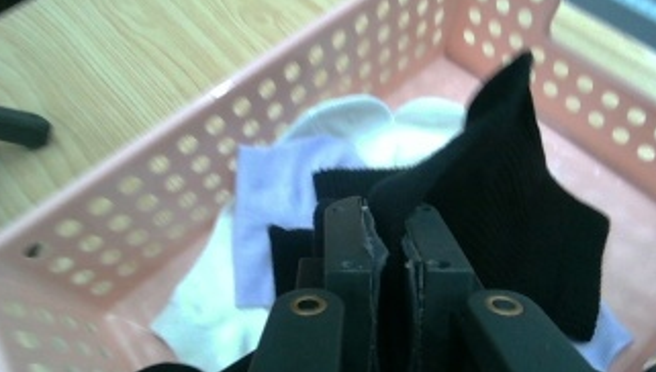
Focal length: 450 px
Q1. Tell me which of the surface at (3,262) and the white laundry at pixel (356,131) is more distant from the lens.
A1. white laundry at pixel (356,131)

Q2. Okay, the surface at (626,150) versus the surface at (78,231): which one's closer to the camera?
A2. surface at (78,231)

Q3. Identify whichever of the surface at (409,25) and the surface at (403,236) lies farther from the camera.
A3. surface at (409,25)

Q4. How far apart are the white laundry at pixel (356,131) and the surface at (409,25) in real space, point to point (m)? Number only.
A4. 0.066

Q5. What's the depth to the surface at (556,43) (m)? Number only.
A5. 0.234

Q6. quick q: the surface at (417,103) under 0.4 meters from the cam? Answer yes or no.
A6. yes

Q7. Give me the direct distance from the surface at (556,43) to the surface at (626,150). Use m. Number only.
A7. 0.068

